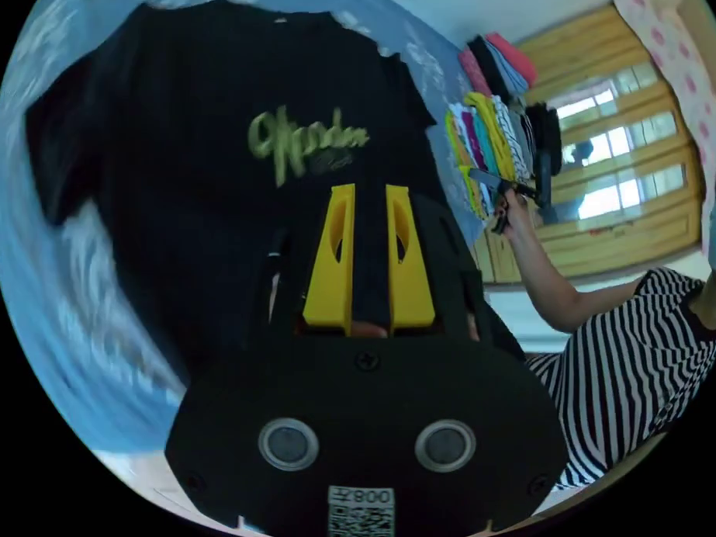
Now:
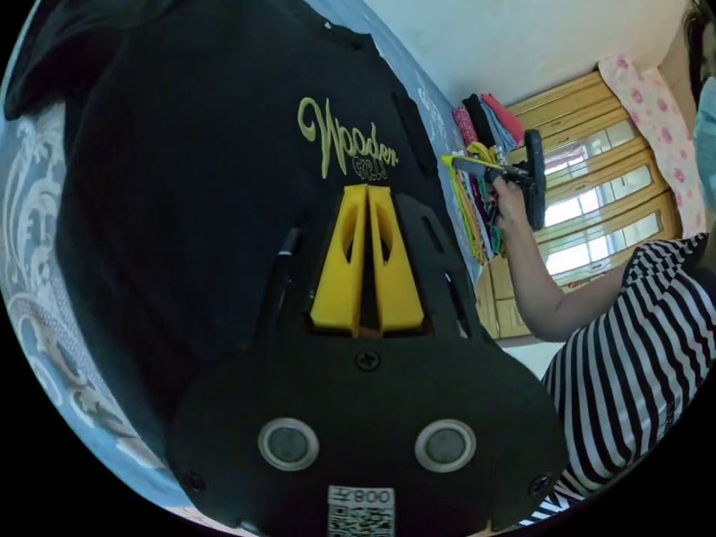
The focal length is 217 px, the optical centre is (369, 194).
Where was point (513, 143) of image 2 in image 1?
[525, 84]
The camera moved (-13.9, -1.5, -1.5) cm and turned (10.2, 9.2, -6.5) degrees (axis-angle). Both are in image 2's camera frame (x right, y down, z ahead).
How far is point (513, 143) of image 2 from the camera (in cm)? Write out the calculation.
In image 1: (525, 84)
Lens distortion: too large to triangulate
Depth by eye ≈ 128.1 cm
